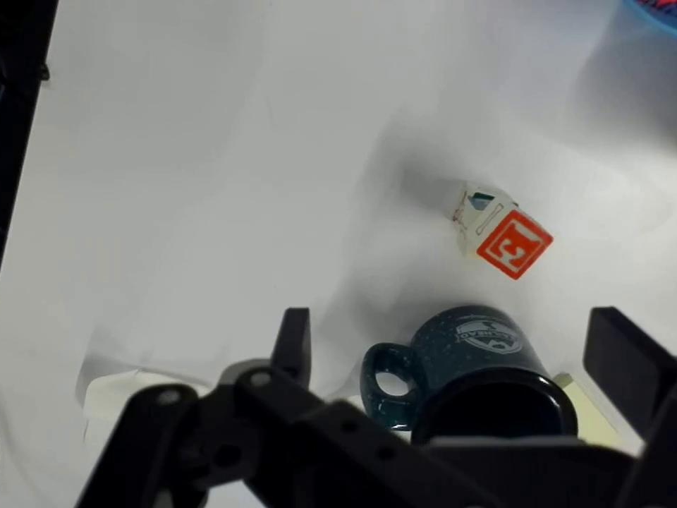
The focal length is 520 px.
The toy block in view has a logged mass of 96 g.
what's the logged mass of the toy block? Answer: 96 g
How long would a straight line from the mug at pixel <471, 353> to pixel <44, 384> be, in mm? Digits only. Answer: 339
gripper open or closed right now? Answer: The gripper is open, with its fingers spread wide apart.
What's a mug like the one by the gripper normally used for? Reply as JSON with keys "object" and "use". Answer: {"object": "mug", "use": "holding drinks such as coffee or tea"}
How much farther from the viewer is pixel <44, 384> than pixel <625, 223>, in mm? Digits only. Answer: 67
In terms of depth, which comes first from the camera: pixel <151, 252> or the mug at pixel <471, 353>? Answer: mug at pixel <471, 353>
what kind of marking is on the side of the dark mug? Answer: It has a pale printed logo on its speckled side.
